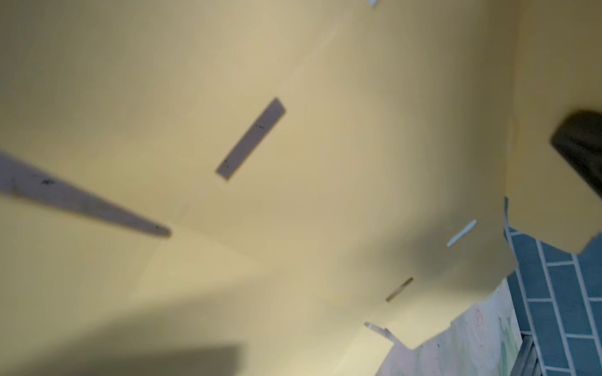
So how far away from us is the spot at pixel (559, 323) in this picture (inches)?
23.2in
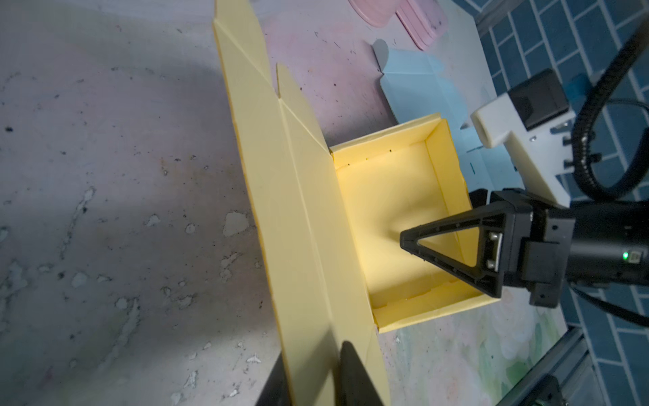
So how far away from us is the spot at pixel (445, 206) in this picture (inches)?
9.4in
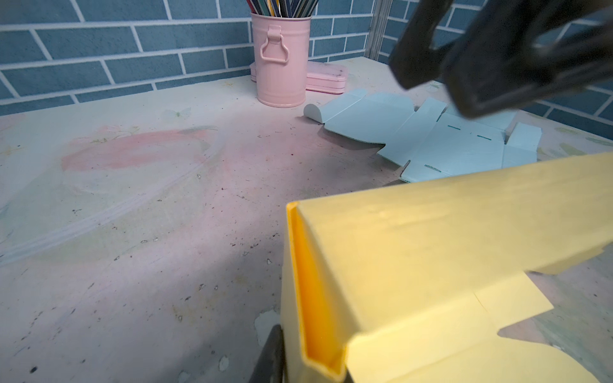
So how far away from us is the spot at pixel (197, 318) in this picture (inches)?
5.9in
